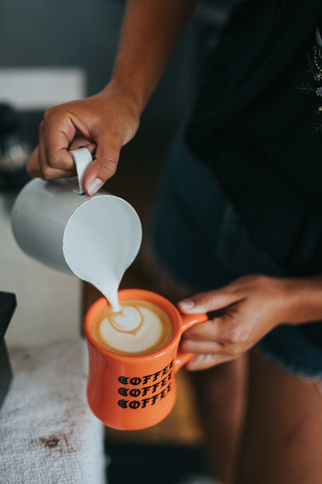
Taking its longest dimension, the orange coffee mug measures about 110 mm.
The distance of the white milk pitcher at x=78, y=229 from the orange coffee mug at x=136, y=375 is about 125 mm.
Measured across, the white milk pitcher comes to 76 mm.
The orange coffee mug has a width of 74 mm.
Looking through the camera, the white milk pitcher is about 425 mm away.
